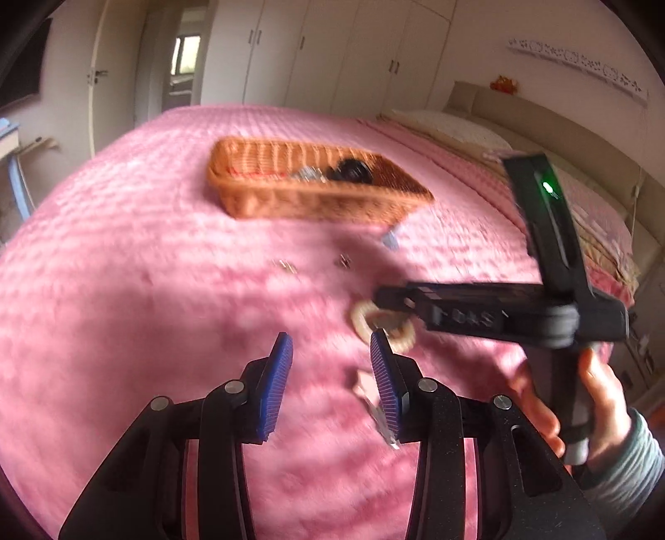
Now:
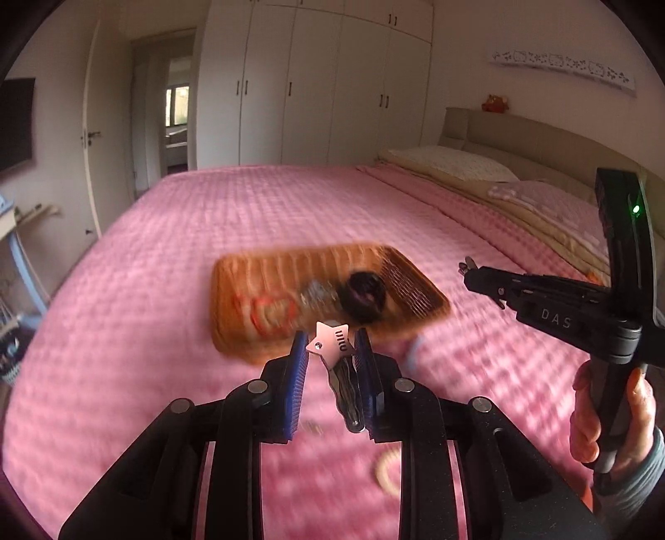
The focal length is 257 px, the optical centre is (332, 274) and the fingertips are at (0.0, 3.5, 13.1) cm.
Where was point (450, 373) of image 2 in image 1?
[431, 259]
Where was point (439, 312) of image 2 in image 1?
[421, 196]
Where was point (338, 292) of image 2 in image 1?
[327, 176]
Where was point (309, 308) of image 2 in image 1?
[297, 181]
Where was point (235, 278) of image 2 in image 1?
[232, 157]
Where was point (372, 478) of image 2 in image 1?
[348, 324]
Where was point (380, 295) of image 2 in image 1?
[366, 179]
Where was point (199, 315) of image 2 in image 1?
[193, 186]
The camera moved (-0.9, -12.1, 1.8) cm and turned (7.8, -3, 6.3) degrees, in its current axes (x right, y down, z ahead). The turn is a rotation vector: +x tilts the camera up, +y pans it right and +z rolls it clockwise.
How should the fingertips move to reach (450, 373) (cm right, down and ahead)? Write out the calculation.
In image 1: (431, 259)
Lens distortion: too large to triangulate
Depth: about 28.9 cm
Right of the camera: about 15.3 cm
Down from the camera: about 12.7 cm
From the fingertips = (right, down, depth) - fingertips = (15.3, 12.7, 28.9) - (0.0, 3.5, 13.1) = (15.3, 9.2, 15.8) cm
Is that point where the fingertips would close? no
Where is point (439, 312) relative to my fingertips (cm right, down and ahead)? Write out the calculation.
In image 1: (421, 196)
Lens distortion: too large to triangulate
Depth: about 29.9 cm
Right of the camera: about 13.4 cm
Down from the camera: about 4.8 cm
From the fingertips = (right, down, depth) - fingertips = (13.4, 4.8, 29.9) - (0.0, 3.5, 13.1) = (13.4, 1.3, 16.8) cm
Is that point where the fingertips would close? no
